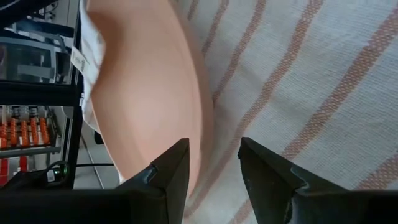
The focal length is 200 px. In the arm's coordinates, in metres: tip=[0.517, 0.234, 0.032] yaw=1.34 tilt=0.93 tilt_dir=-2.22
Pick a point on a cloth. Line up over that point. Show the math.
Cloth: at (298, 75)
Where the gripper would land: (252, 139)
Error right in the picture: about 0.027 m
Error up in the picture: about 0.037 m
Picture right, in the arm's axes = (cos(yaw), sin(yaw)) = (cos(1.34), sin(1.34)) = (0.229, 0.973)
Picture up, in the arm's axes = (-sin(yaw), cos(yaw)) = (-0.973, 0.229)
Move = error right * picture right + error up * picture up = 0.027 * (0.229, 0.973) + 0.037 * (-0.973, 0.229) = (-0.030, 0.035) m
Target = tip + move = (0.517, 0.234) + (-0.030, 0.035) = (0.487, 0.269) m
Distance to move = sqrt((-0.030)^2 + 0.035^2) = 0.046 m
Lined up to begin with (within 0.02 m)? 0.046 >= 0.02, so no
